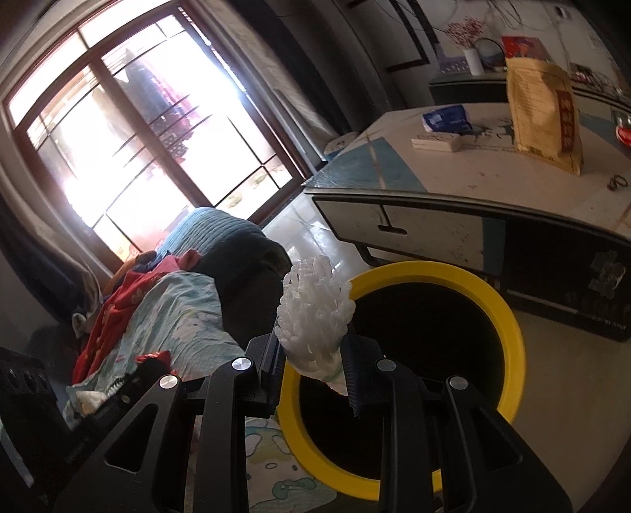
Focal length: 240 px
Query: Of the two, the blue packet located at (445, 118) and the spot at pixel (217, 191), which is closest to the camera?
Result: the blue packet located at (445, 118)
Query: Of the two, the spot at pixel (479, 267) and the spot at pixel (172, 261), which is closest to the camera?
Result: the spot at pixel (479, 267)
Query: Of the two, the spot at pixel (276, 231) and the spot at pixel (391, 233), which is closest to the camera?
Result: the spot at pixel (391, 233)
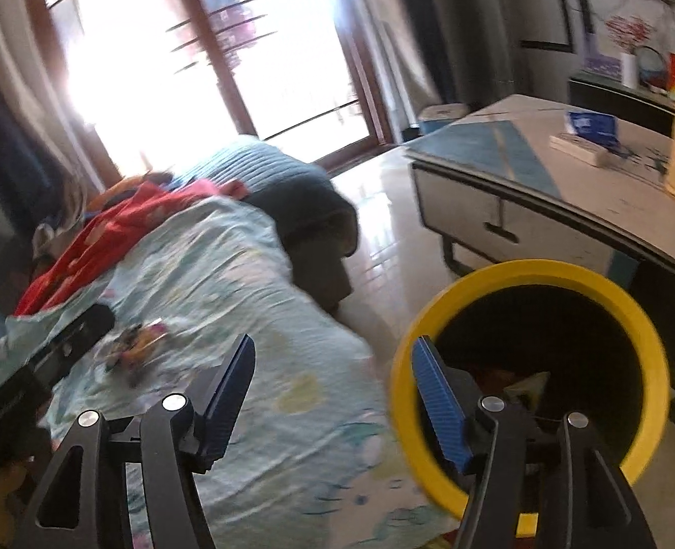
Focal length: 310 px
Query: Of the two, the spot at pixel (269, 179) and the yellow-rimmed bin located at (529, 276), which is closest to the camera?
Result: the yellow-rimmed bin located at (529, 276)
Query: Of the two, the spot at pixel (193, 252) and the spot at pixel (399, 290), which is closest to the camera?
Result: the spot at pixel (193, 252)
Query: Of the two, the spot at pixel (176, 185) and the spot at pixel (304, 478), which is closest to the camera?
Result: the spot at pixel (304, 478)
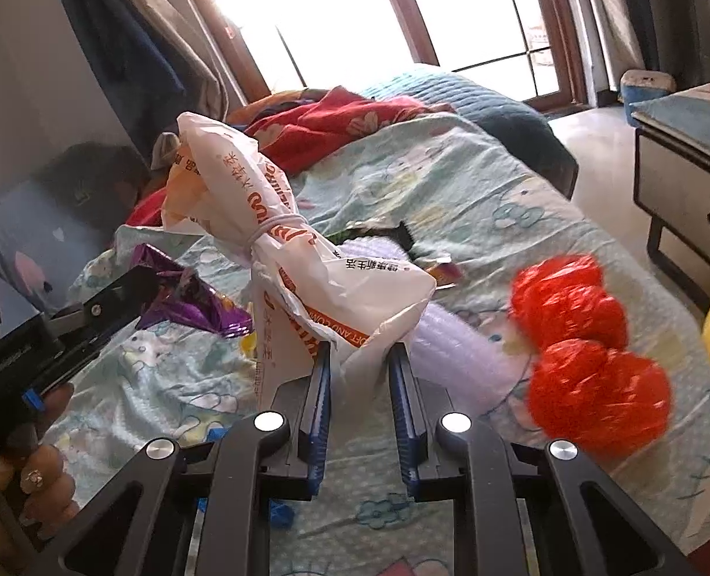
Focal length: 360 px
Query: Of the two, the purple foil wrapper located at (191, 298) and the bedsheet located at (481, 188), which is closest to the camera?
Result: the purple foil wrapper
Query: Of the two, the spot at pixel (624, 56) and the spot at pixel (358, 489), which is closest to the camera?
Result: the spot at pixel (358, 489)
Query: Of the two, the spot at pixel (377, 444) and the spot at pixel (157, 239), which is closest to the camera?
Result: the spot at pixel (377, 444)
